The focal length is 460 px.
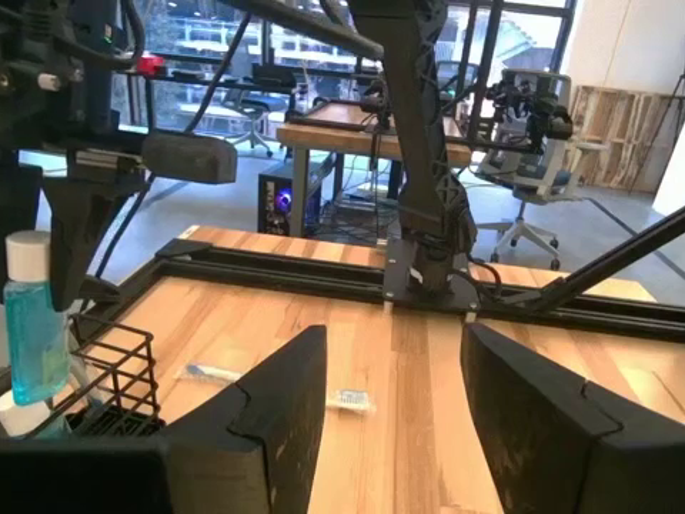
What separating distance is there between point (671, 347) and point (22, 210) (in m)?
0.685

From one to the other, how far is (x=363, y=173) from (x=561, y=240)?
1.551 m

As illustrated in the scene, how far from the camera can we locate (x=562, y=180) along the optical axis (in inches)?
111.31

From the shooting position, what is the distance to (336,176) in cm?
304.0

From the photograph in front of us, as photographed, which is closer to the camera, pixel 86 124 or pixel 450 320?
pixel 86 124

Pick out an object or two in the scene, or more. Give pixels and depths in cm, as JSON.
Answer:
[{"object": "bottle", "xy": [33, 321], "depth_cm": 23.5}]

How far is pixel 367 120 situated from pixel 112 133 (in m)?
1.941

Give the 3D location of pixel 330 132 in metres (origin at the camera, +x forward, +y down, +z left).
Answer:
(1.850, -0.497, 0.047)

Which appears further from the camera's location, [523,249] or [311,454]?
[523,249]

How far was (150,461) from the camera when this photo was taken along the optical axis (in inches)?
1.37

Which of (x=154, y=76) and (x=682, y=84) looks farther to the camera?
(x=682, y=84)

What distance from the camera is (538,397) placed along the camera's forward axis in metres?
0.069

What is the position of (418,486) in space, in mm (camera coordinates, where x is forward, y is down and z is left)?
(356, 179, -60)

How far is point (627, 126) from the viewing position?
4.584 metres

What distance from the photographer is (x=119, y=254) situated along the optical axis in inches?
99.15

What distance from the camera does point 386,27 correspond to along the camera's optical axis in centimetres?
40.1

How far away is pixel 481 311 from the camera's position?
0.598m

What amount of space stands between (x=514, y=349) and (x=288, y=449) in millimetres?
48
